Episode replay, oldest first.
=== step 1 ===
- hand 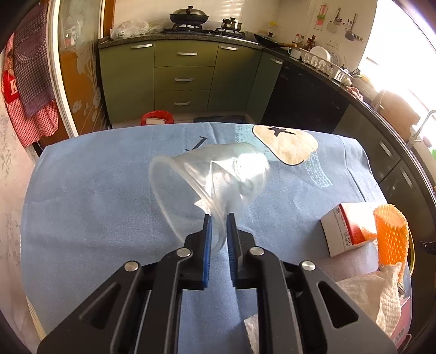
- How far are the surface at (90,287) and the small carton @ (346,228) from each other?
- The surface at (90,287) and the small carton @ (346,228) sit about 9.8 in from each other.
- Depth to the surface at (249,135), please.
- Judging by eye, the surface at (249,135) is 8.0 in from the camera.
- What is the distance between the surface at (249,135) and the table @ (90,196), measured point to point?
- Between the surface at (249,135) and the table @ (90,196), the distance is 7.6 in.
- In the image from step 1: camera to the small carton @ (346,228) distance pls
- From where the picture was taken, the small carton @ (346,228) is about 5.2 in away.
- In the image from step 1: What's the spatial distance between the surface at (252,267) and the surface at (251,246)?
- The 3D distance between the surface at (252,267) and the surface at (251,246) comes to 0.6 in.
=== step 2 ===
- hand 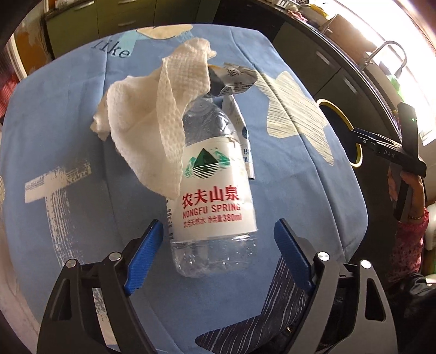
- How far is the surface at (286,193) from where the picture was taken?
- The surface at (286,193) has a depth from the camera of 7.5 in.
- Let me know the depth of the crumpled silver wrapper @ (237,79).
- The crumpled silver wrapper @ (237,79) is at a depth of 5.5 in.
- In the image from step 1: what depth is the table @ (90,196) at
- Relative to the camera, the table @ (90,196) sits at a depth of 5.1 in.
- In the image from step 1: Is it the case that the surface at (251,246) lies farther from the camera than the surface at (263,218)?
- No
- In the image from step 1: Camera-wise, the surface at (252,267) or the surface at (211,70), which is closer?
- Of the two, the surface at (252,267) and the surface at (211,70), the one nearest the camera is the surface at (252,267).
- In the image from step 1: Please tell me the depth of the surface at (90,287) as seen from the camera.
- Looking through the camera, the surface at (90,287) is about 3.5 in away.
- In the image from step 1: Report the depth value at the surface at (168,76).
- The depth at the surface at (168,76) is 41.0 in.
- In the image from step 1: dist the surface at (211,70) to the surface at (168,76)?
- The distance of the surface at (211,70) from the surface at (168,76) is about 13.5 in.
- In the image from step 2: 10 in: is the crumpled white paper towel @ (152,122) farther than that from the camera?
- No
